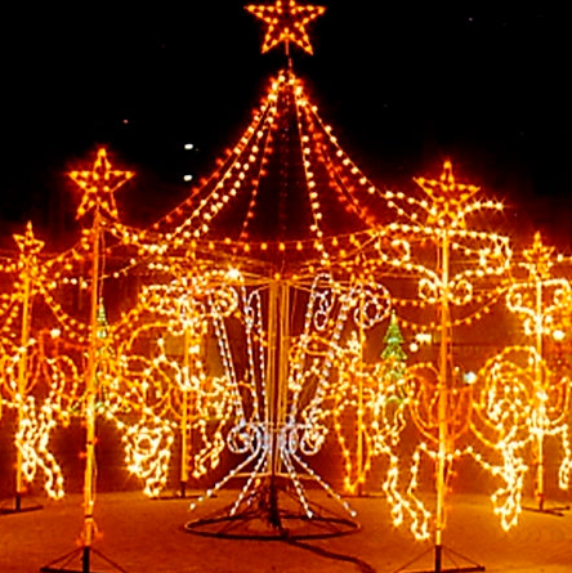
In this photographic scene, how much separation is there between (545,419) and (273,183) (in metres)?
4.94

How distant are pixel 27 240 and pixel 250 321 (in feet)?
9.51

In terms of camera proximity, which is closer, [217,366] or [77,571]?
[77,571]

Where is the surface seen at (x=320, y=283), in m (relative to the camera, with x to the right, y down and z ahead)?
(0.39, -0.03, 12.93)

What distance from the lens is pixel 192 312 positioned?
13206mm

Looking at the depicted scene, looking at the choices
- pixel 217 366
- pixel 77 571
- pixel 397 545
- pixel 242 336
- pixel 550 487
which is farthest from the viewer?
pixel 217 366

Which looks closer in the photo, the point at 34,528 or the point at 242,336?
the point at 34,528

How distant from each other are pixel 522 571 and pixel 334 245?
148 inches

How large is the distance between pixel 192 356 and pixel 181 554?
4145 mm

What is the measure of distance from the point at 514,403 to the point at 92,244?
17.6 ft

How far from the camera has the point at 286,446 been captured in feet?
40.4

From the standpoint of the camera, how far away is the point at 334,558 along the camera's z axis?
418 inches

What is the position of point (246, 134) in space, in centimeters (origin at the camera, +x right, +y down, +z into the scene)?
(-42, -162, 1207)

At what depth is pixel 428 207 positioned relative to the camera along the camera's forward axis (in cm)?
1037

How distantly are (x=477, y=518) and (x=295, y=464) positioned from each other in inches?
406

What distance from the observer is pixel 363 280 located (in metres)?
12.8

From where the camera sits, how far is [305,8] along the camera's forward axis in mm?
11916

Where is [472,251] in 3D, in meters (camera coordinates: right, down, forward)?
(1.81, -0.34, 11.03)

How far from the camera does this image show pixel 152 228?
1182cm

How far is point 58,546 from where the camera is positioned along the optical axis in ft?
36.2

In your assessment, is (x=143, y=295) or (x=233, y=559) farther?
(x=143, y=295)

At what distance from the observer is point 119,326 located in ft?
42.2

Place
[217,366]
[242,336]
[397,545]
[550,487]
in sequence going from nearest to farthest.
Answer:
[397,545] < [242,336] < [550,487] < [217,366]
